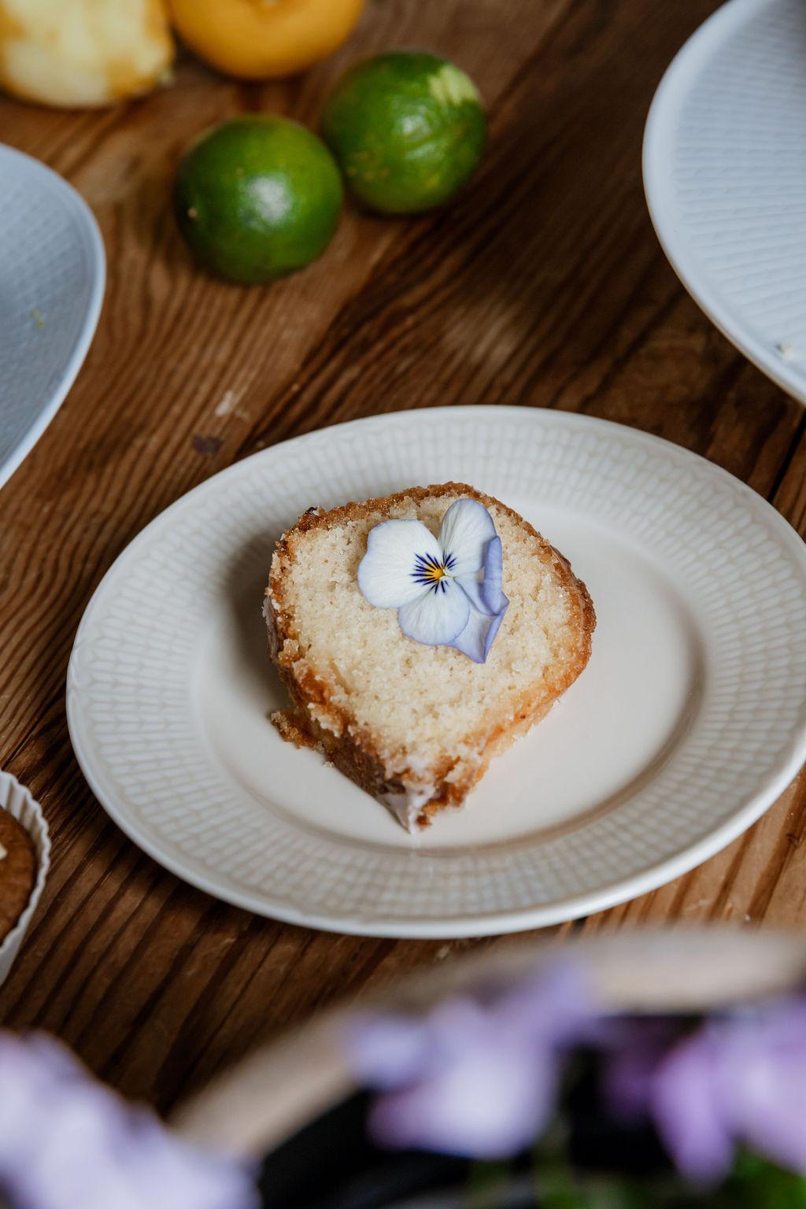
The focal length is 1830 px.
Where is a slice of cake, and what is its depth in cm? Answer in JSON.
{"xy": [422, 640], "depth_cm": 47.4}
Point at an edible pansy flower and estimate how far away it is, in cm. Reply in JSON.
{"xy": [440, 578], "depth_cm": 48.0}
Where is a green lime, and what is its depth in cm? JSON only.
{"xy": [257, 197], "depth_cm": 59.2}
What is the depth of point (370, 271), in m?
0.646
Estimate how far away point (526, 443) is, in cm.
54.0
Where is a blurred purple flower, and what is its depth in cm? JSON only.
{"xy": [471, 1068], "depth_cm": 29.4}
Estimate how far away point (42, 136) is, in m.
0.713
